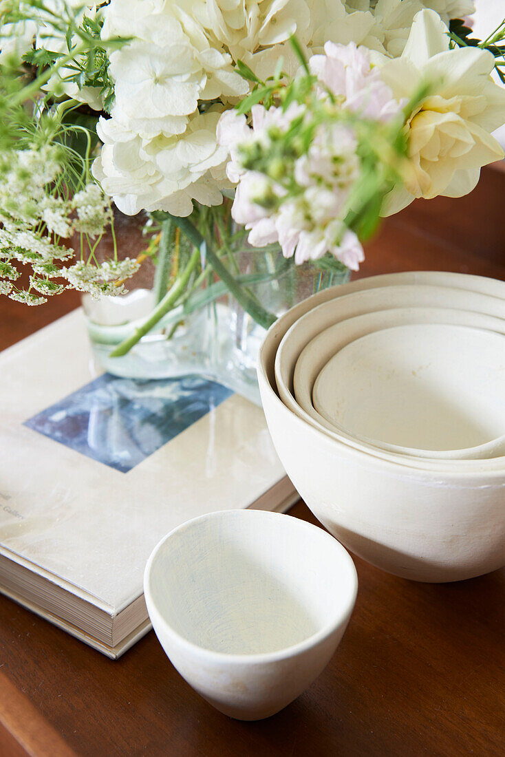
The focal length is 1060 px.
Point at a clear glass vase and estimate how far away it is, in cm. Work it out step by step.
Pixel: (203, 318)
Edge pixels: (94, 353), (346, 275)
Size in the image = √((346 - 94)² + (353 - 275)²) = 264 px
Actual size ≈ 18.5 cm
Distance = focal length × actual size / size in the image = 1060 × 18.5 / 264 = 74.3 cm
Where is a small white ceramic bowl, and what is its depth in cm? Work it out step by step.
Pixel: (250, 605)
Edge pixels: (155, 550), (331, 656)
Size in the image = √((331 - 155)² + (656 - 550)²) = 205 px
Actual size ≈ 10.6 cm
Distance = focal length × actual size / size in the image = 1060 × 10.6 / 205 = 54.8 cm
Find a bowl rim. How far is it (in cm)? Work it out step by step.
Pixel: (259, 655)
Edge pixels: (144, 592), (356, 597)
Size in the image = √((356 - 144)² + (597 - 592)²) = 212 px
Actual size ≈ 9.7 cm
Distance = focal length × actual size / size in the image = 1060 × 9.7 / 212 = 48.5 cm
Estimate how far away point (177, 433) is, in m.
0.70
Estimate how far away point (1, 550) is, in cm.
59.1
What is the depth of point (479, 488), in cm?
49.0
